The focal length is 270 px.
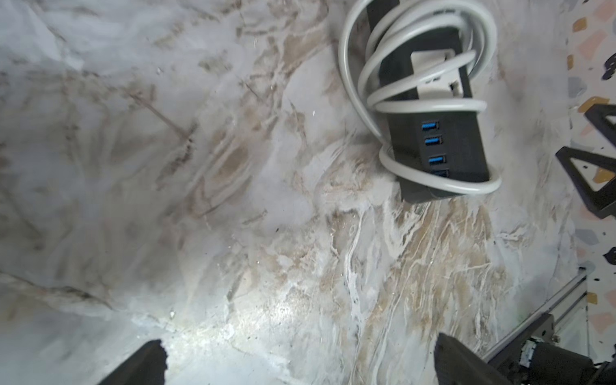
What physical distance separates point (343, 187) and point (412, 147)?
57 millimetres

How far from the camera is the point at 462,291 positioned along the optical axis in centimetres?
30.9

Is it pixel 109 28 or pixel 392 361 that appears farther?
pixel 392 361

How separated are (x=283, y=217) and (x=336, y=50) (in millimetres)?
128

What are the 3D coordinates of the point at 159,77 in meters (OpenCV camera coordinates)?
(-0.080, -0.058, 0.147)

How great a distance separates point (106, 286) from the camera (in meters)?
0.132

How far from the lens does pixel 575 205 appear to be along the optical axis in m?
0.530

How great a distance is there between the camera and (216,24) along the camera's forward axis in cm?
16.4

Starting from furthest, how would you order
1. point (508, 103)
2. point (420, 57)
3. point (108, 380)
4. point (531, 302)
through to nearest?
point (531, 302) → point (508, 103) → point (420, 57) → point (108, 380)

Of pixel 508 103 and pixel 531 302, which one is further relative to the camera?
pixel 531 302

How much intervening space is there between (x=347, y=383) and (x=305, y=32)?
252 mm

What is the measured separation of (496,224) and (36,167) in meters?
0.434

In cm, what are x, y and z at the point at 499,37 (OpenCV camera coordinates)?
(24.8, -18.7, 36.3)

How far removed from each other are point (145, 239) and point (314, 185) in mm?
111

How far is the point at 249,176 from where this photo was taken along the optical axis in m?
0.173

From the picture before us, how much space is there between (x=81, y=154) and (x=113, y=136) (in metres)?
0.016

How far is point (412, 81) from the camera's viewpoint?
0.180 metres

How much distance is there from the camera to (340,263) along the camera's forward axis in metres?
0.213

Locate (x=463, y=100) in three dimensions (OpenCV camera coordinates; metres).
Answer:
(0.098, -0.054, 0.174)

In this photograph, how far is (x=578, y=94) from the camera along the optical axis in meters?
0.547

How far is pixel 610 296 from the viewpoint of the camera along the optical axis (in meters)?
0.546

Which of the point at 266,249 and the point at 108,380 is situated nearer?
the point at 108,380

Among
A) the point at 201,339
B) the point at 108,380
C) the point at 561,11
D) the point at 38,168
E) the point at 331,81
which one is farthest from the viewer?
the point at 561,11
